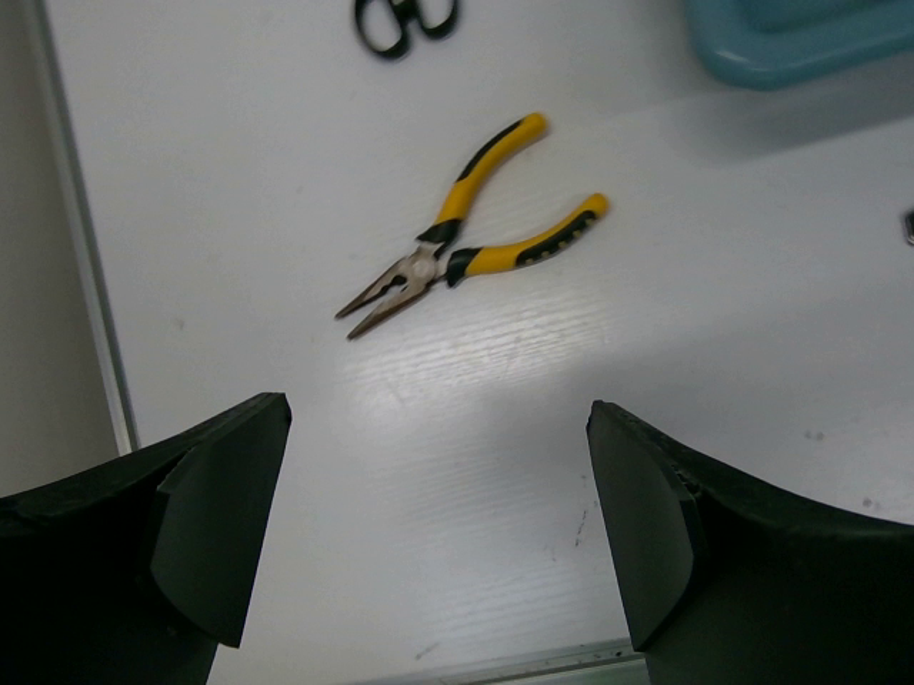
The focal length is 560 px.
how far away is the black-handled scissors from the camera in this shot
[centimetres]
32.4 cm
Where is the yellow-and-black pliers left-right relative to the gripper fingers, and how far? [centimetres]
Left: 1.7 cm
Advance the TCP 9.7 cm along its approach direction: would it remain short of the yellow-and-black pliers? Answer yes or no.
Yes
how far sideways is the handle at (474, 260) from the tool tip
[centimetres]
Right: 1.4 cm
